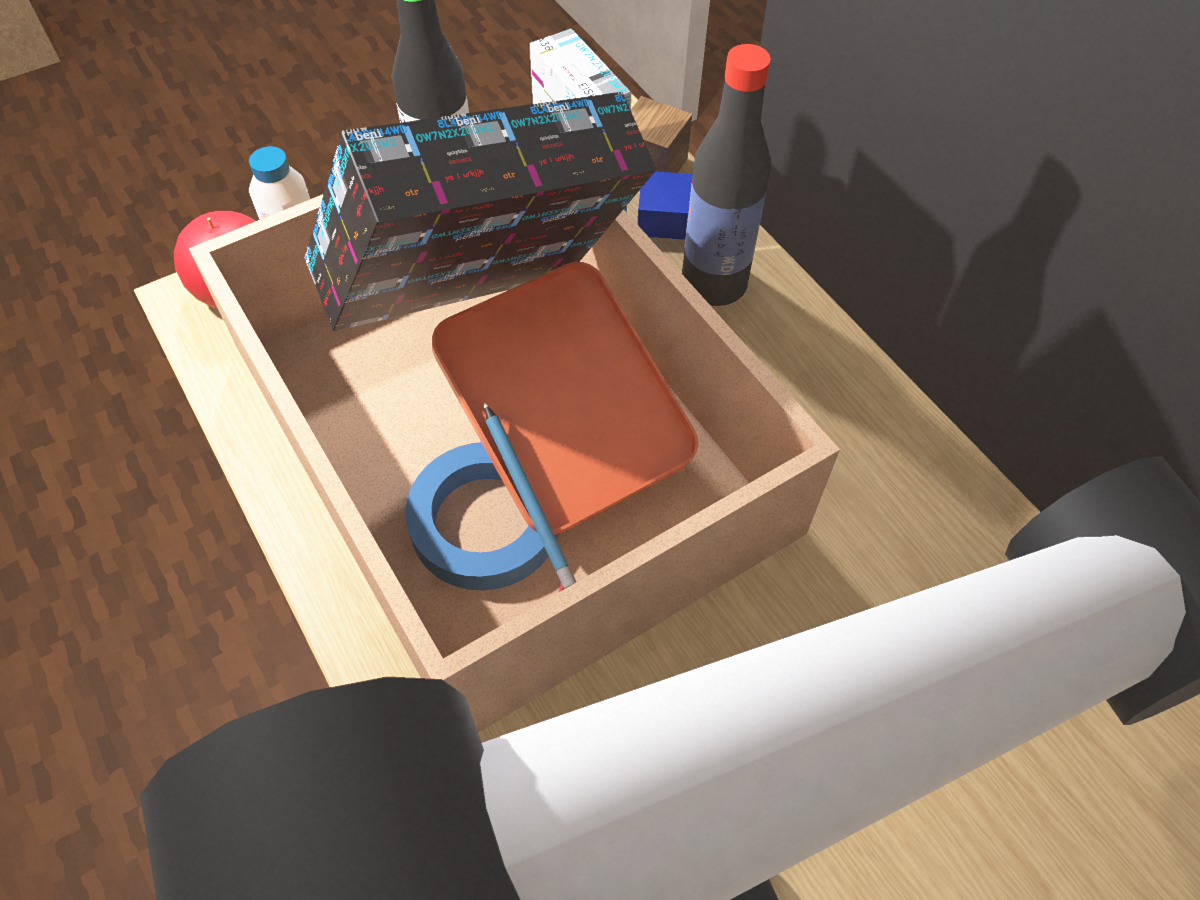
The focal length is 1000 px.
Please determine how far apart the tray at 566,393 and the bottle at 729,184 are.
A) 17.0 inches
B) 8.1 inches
B)
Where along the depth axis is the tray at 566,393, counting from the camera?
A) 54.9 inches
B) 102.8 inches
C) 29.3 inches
C)
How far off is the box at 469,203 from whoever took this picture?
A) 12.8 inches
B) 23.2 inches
B)
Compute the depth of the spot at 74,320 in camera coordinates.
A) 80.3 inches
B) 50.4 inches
A)
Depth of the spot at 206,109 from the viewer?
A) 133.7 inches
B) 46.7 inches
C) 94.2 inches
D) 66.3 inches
C)
